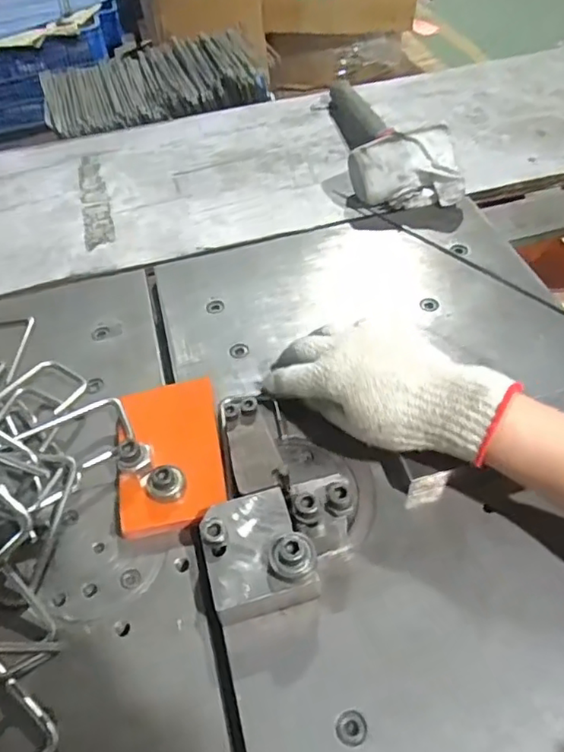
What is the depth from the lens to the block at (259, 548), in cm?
37.6
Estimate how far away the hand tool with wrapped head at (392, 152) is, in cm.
69.6
